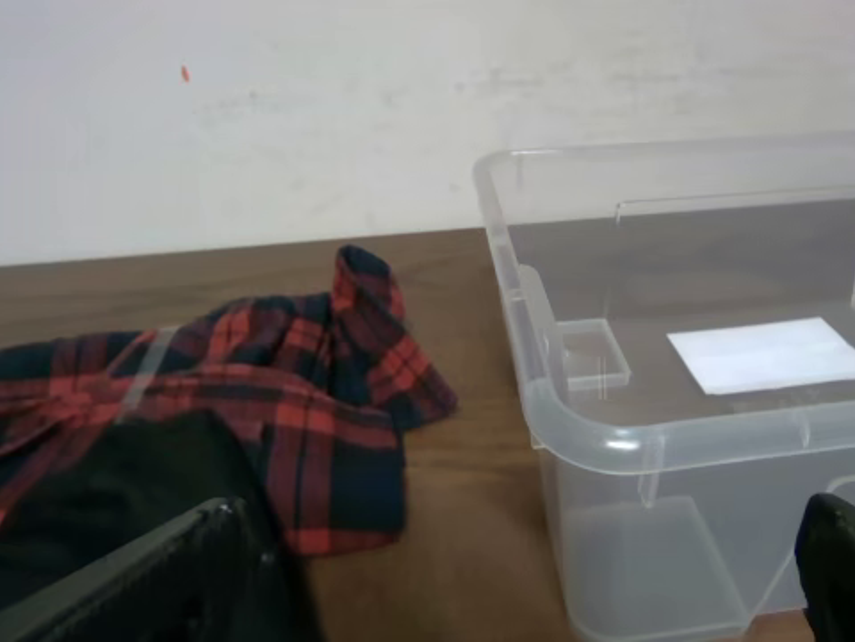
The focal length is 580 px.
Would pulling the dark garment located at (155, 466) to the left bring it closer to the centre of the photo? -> No
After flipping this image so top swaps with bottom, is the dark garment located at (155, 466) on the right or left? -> Left
